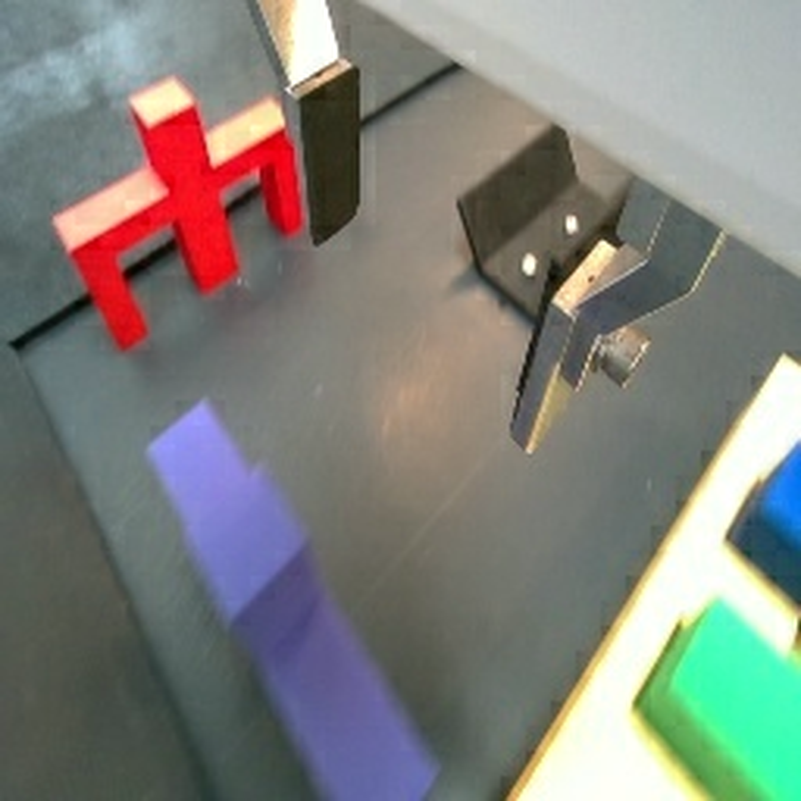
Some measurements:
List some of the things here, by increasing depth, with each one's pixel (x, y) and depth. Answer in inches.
green block: [724, 702]; 6.1 in
blue block: [245, 539]; 6.3 in
purple block: [355, 739]; 6.4 in
blue block: [339, 711]; 6.6 in
wooden board: [596, 746]; 6.8 in
blue block: [768, 533]; 7.4 in
red block: [189, 170]; 12.0 in
black metal bracket: [530, 223]; 14.8 in

